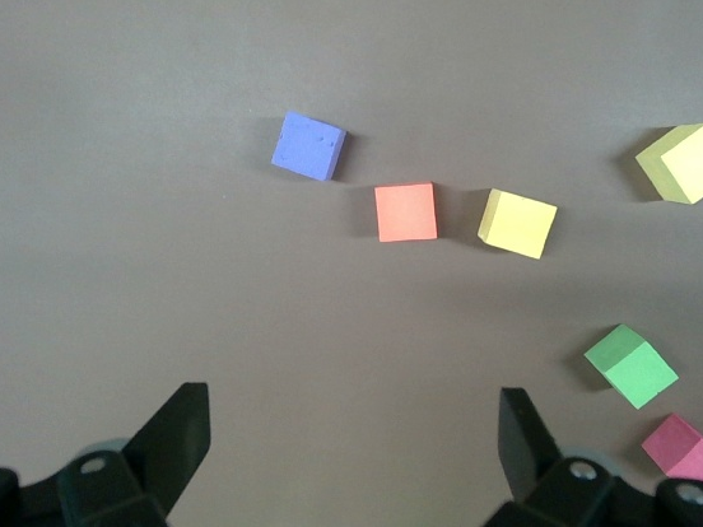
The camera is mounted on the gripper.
Wiping the photo from its left edge toward its right edge, which gets reached sooner, the yellow block at pixel column 516, row 222 or the orange block at pixel column 405, row 208?
Answer: the orange block
Which side of the yellow block at pixel column 516, row 222 would you tap to send it away from the middle of the picture, right or left?
Answer: left
